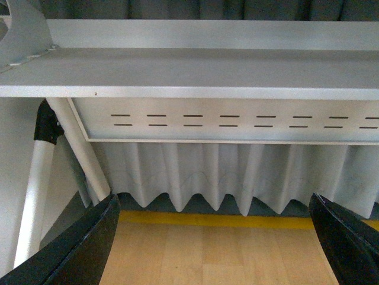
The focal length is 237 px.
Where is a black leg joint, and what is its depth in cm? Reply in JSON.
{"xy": [47, 121], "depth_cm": 50.6}
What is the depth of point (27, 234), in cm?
44.5
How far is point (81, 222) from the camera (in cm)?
7.9
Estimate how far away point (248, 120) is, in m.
0.582
